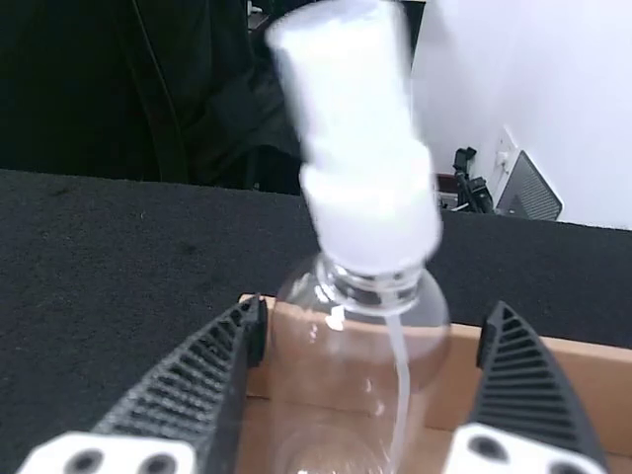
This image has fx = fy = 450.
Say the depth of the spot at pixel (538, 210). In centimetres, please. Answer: 111.3
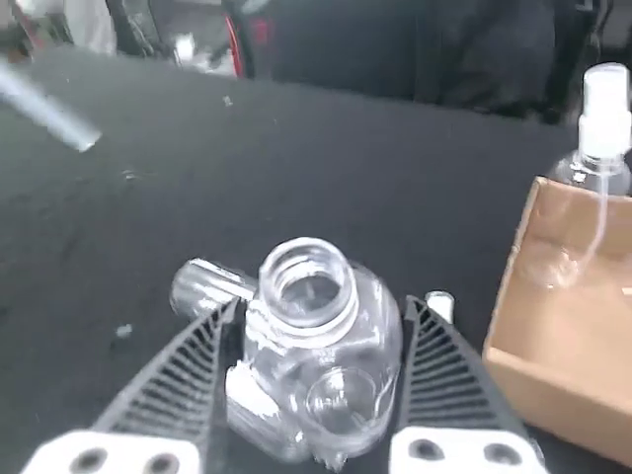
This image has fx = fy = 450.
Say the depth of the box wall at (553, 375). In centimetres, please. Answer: 21.1
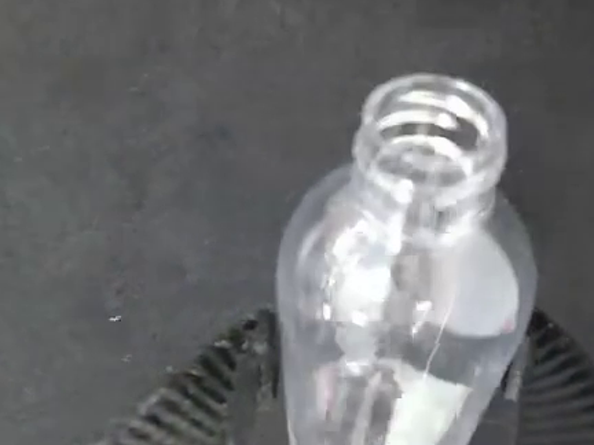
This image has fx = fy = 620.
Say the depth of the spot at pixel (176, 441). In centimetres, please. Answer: 9.4
